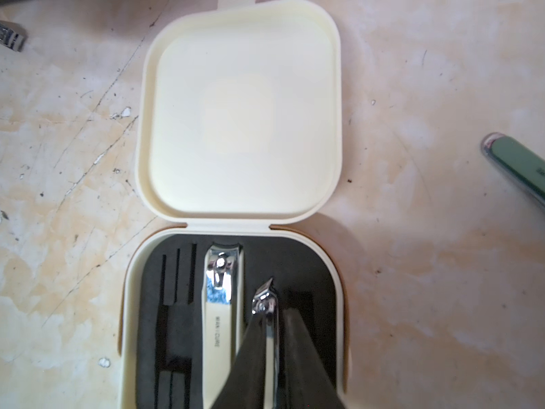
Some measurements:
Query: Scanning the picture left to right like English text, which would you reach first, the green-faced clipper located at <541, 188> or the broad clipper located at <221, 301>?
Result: the broad clipper
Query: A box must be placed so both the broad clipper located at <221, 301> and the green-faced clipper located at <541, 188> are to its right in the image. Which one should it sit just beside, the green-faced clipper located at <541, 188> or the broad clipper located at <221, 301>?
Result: the broad clipper
